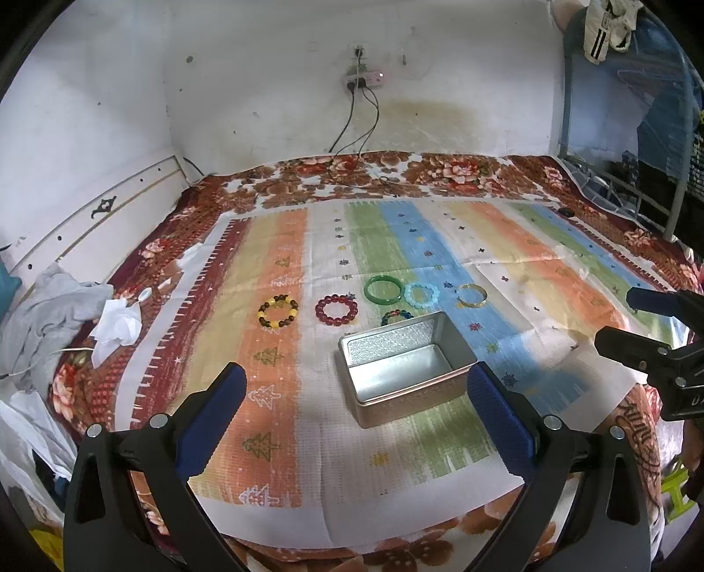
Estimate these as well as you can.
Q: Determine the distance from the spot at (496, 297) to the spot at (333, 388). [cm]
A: 34.1 cm
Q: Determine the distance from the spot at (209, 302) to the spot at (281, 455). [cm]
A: 35.8 cm
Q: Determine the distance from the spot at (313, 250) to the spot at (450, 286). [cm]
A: 32.4 cm
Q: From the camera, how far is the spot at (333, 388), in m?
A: 0.338 m
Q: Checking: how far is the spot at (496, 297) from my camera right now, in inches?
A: 18.3 in
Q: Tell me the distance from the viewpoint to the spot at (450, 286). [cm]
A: 50.5 cm
